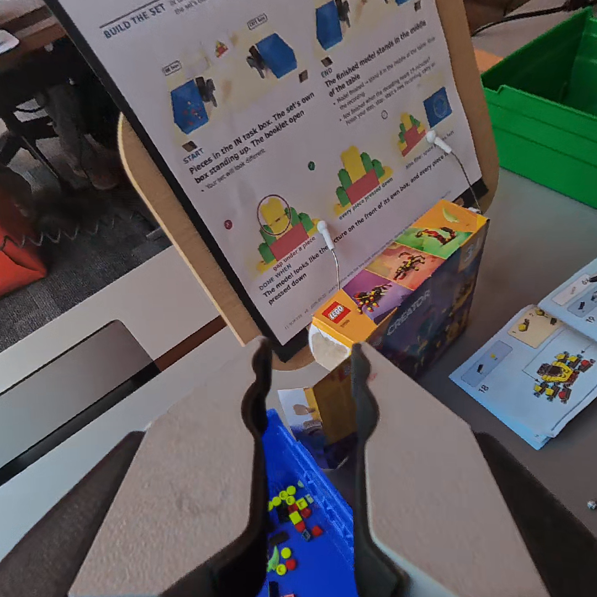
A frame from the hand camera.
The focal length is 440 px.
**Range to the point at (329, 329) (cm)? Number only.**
31.0

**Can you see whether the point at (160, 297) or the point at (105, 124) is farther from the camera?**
point at (105, 124)

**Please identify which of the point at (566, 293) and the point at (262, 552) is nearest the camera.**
point at (262, 552)

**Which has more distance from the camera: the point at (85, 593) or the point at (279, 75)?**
point at (279, 75)

